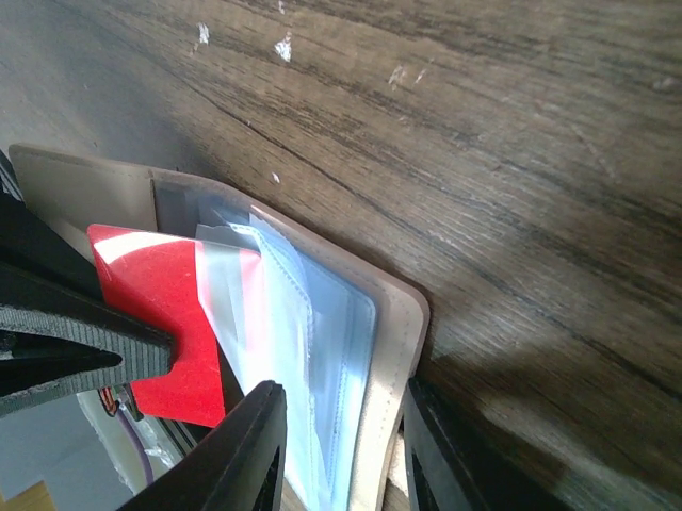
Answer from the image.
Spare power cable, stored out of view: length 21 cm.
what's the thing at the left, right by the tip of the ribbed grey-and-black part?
It's a flat, glossy red card-like item.
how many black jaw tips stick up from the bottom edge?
Two black tips stick up from the bottom edge.
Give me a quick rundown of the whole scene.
Close-up of a worn, dark wood-grain surface with a few pale chips in it. A beige-edged clear pouch lies on the left, with light blue stitched material and a red glossy card-like item at it. Black gripper parts come in from the left and bottom edges.
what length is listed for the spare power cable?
The spare power cable is listed as 21 cm.
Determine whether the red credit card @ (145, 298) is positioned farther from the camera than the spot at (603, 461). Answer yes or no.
yes
